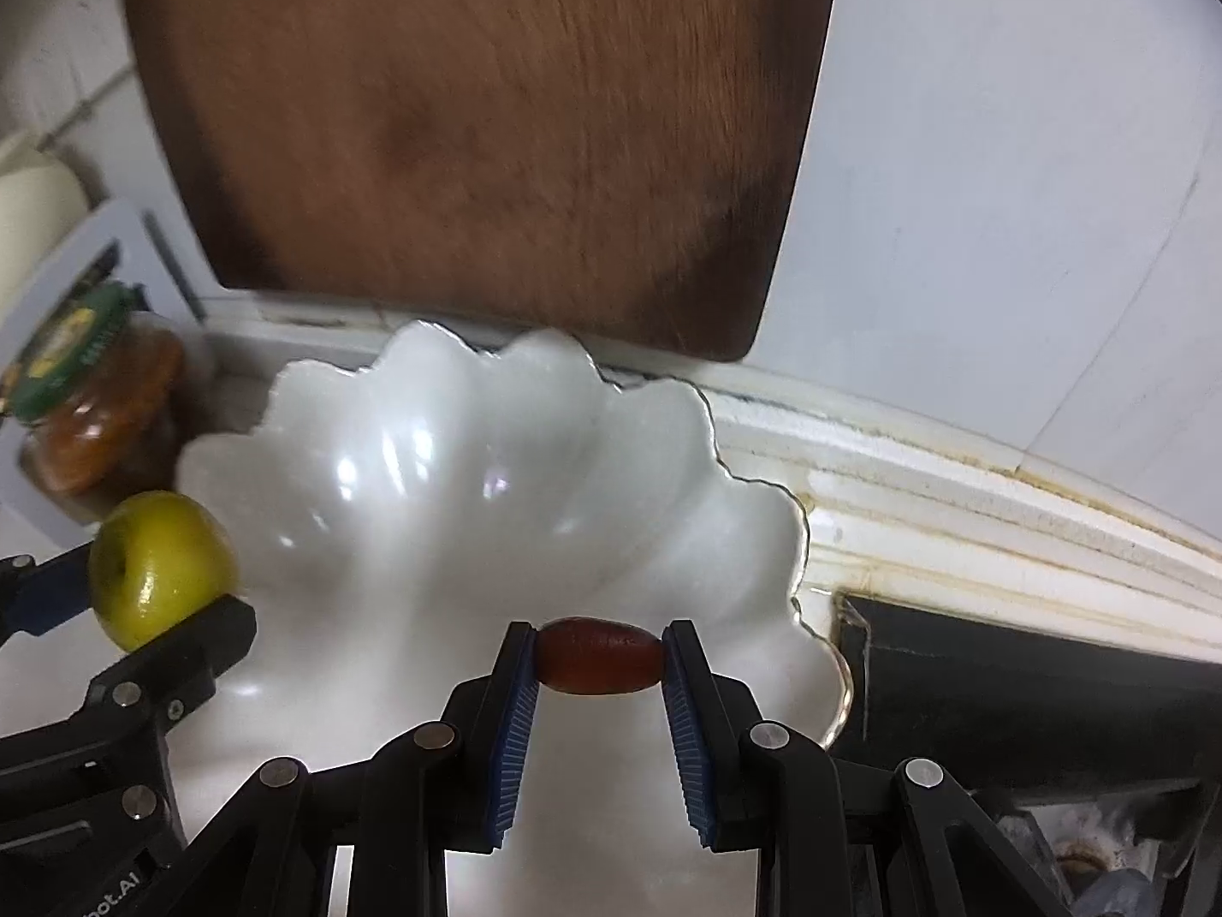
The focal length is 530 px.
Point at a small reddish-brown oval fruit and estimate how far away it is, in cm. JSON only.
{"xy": [599, 655], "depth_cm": 11.3}
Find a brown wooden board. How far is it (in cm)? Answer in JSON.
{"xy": [471, 103], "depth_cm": 11.7}
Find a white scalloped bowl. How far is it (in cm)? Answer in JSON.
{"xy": [439, 453], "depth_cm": 23.7}
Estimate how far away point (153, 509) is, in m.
0.10
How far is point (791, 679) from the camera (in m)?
0.15
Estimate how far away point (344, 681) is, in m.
0.20
